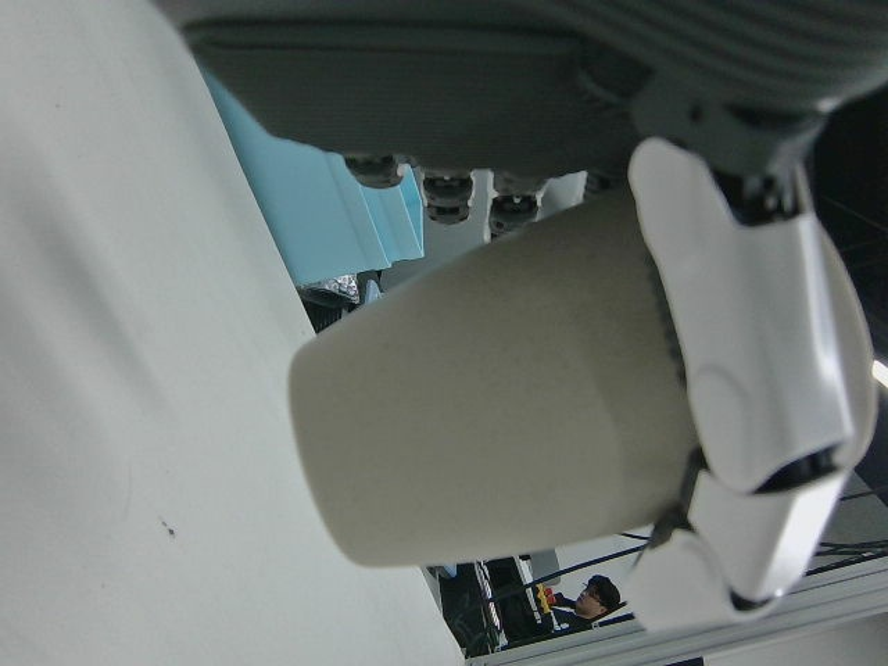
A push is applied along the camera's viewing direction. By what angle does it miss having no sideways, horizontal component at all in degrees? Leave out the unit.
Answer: 84
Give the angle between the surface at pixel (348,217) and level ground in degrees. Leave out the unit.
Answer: 84
